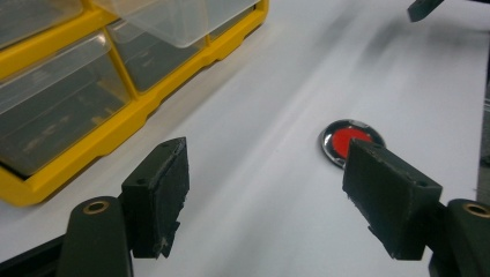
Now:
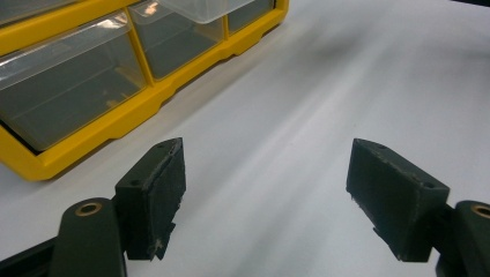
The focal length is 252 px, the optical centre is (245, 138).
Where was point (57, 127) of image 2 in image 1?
[43, 150]
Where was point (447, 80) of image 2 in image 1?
[423, 76]
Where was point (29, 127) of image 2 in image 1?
[14, 154]
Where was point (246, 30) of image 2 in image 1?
[228, 34]
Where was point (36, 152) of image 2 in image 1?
[23, 178]
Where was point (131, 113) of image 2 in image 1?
[117, 129]
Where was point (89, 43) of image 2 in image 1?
[69, 66]
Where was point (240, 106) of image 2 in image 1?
[226, 114]
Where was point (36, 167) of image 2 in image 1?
[24, 193]
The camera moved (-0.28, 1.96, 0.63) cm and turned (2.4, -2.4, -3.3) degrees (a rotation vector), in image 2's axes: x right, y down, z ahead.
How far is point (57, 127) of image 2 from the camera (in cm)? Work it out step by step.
Match in image 1: (43, 150)
Lens distortion: small
Without the rotation = (43, 150) rotated by (-2.4, 2.4, 3.3) degrees = (59, 149)
Parallax in y = 149 - 127 = 22 px
Pixels from centre = 149 - 138 = 11 px
Depth = (focal length * move down - pixels from centre * move ahead) / parallax = (252 * 1.96 - 11 * 0.63) / 22 = (493.92 - 6.93) / 22 = 486.99 / 22 = 22.1 cm
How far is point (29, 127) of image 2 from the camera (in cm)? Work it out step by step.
Match in image 1: (14, 154)
Lens distortion: small
Without the rotation = (14, 154) rotated by (-2.4, 2.4, 3.3) degrees = (31, 151)
Parallax in y = 151 - 127 = 24 px
Pixels from centre = 151 - 138 = 13 px
Depth = (focal length * move down - pixels from centre * move ahead) / parallax = (252 * 1.96 - 13 * 0.63) / 24 = (493.92 - 8.19) / 24 = 485.73 / 24 = 20.2 cm
